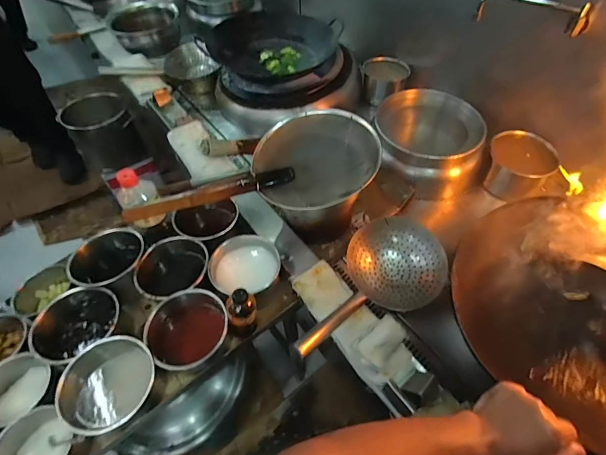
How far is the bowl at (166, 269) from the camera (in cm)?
78.6
